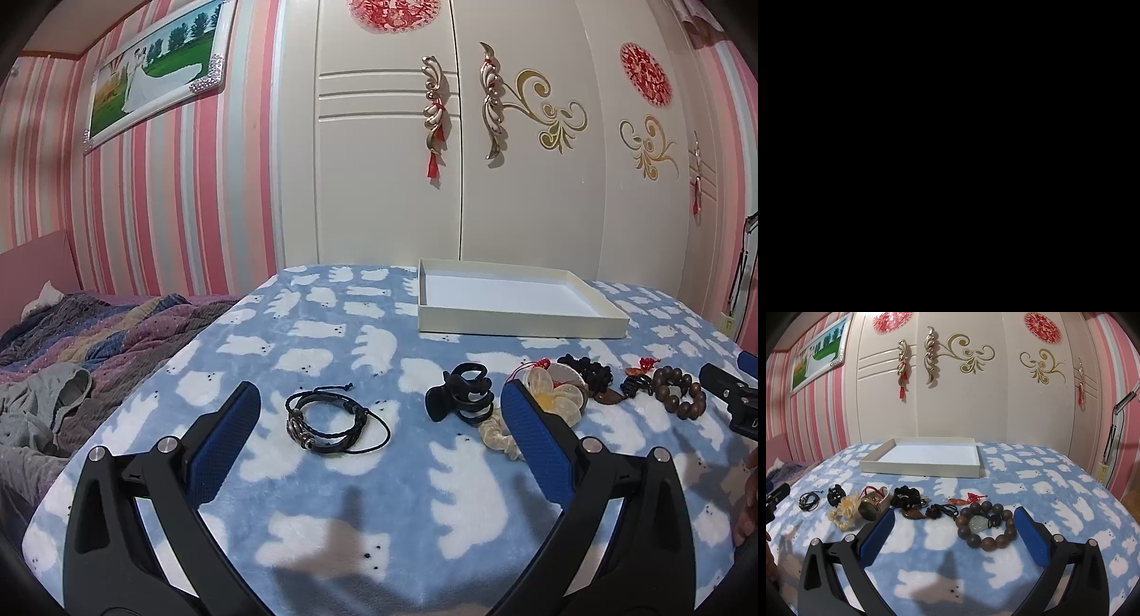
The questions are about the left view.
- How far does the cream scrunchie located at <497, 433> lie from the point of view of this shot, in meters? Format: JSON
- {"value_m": 0.181}
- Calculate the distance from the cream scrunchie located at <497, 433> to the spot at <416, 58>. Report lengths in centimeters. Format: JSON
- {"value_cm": 67.9}
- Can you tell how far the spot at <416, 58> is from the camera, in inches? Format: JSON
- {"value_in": 18.3}
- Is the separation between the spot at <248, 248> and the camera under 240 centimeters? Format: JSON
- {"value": true}
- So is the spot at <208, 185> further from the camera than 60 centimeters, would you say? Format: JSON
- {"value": true}
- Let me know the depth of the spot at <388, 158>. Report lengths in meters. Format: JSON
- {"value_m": 0.558}
